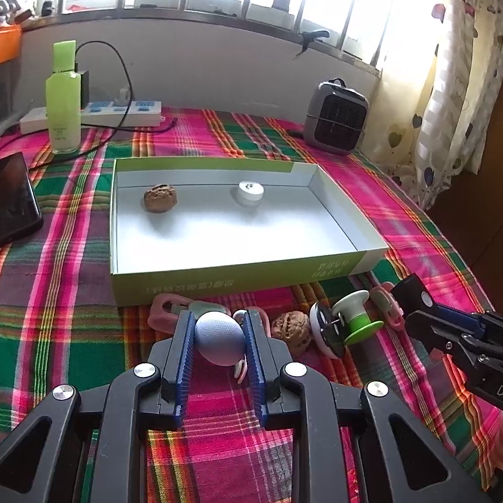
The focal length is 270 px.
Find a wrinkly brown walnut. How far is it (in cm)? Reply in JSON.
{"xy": [160, 197], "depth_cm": 23.0}
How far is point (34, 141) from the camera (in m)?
0.33
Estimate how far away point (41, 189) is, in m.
0.25
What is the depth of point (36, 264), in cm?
18.3
